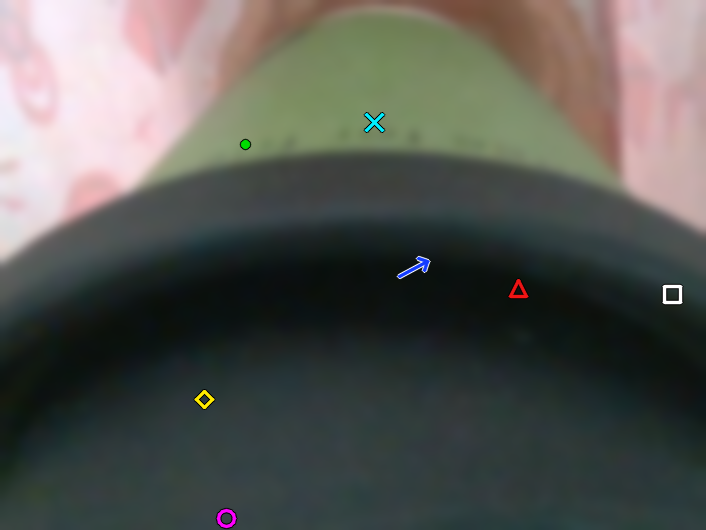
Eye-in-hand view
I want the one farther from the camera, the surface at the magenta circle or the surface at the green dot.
the surface at the green dot
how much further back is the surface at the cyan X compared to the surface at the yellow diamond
2.2 cm
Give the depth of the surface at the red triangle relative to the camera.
6.1 cm
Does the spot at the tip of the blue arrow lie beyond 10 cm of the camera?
no
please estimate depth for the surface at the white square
5.6 cm
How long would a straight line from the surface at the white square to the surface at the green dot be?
4.1 cm
